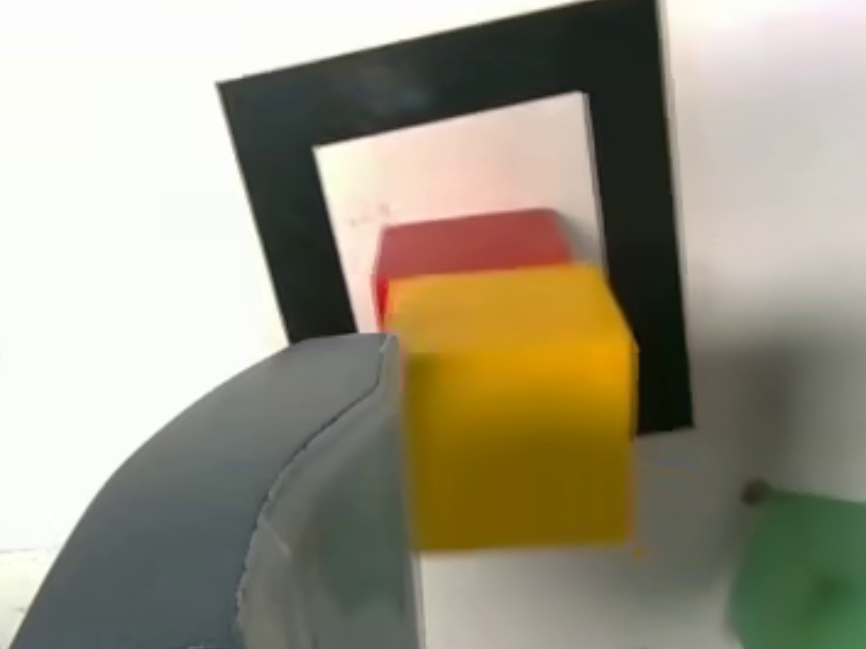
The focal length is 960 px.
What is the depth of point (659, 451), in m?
0.25
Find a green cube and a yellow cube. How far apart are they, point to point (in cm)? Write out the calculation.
Green cube: pixel (852, 613), depth ≈ 22.7 cm
Yellow cube: pixel (522, 375), depth ≈ 15.4 cm
Offset in the image plane ≈ 10.3 cm
Depth offset = 22.7 − 15.4 = 7.3 cm
Distance = √(offset in the image plane² + depth offset²) = √(10.3² + 7.3²) = 12.6 cm
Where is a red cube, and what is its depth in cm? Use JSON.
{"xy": [505, 241], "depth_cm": 20.9}
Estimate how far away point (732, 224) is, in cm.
22.2
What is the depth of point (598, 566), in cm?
26.8
